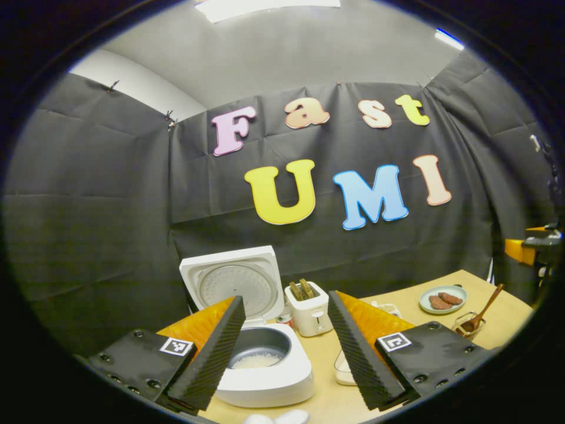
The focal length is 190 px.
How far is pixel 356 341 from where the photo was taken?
7.1cm

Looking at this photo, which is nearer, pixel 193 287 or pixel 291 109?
pixel 193 287

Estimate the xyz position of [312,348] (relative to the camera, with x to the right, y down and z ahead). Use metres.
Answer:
(0.105, 0.537, 0.481)

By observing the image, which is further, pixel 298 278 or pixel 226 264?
pixel 298 278

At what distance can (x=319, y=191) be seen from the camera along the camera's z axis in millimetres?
924

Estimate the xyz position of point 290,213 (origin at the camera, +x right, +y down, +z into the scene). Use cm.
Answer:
(4.0, 0.8, 94.0)

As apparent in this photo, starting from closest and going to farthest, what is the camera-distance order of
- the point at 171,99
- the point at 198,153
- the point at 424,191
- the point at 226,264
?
the point at 226,264 → the point at 424,191 → the point at 198,153 → the point at 171,99

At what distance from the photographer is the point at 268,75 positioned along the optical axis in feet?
6.59

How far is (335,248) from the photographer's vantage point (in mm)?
903

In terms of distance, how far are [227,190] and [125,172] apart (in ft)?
2.02

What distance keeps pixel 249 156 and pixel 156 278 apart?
944 millimetres

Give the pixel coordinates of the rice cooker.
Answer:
[268,365]

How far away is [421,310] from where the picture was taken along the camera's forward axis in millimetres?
487

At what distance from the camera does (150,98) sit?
4.566 ft

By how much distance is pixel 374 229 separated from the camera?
87.5cm

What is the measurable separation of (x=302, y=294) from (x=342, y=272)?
0.33m

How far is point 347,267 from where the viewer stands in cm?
88.9

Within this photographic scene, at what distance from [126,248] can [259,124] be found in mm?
1087
